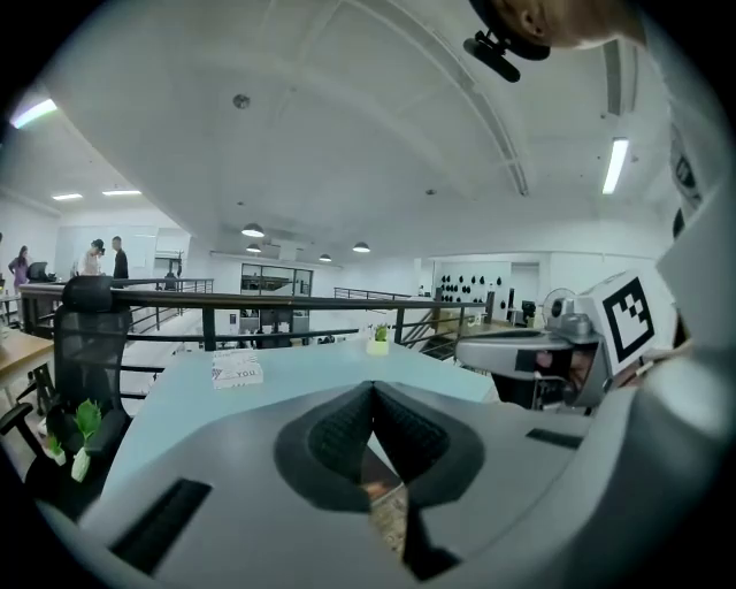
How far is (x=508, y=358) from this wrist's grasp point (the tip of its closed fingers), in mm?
111

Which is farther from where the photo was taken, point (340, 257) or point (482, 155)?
point (340, 257)

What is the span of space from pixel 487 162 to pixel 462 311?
2681 millimetres

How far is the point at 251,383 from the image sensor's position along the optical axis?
470mm

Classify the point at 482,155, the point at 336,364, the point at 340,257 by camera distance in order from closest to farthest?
1. the point at 336,364
2. the point at 482,155
3. the point at 340,257

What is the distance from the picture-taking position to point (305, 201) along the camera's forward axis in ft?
12.866

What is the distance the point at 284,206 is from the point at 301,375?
15.551ft

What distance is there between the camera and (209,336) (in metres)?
0.692

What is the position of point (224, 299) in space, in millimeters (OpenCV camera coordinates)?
(-722, 22, 721)

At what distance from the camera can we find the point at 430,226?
14.598ft

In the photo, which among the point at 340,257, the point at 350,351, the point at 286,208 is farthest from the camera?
the point at 340,257

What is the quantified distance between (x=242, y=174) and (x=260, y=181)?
415 mm

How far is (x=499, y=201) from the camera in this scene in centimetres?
301.2

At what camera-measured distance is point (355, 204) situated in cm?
412.6

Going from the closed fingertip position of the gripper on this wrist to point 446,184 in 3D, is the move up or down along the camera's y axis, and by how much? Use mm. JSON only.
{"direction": "up", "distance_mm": 2402}

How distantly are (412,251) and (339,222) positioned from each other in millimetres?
2373

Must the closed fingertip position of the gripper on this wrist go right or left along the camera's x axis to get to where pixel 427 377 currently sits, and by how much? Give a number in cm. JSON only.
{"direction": "right", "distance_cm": 23.5}

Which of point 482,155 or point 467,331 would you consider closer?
point 467,331

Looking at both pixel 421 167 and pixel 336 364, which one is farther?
pixel 421 167

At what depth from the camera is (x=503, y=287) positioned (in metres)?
4.550

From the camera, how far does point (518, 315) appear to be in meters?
4.334

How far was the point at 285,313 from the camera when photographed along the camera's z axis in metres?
7.403

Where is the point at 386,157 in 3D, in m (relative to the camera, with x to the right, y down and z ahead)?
(0.313, -2.419, 2.547)

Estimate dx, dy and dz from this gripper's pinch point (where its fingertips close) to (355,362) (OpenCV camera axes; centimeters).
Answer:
(-6.9, 26.1, 66.2)

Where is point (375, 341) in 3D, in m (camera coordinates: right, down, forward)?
(0.033, 0.238, 0.879)

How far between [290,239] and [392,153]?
506.2 cm

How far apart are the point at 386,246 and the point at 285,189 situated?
3.501 m
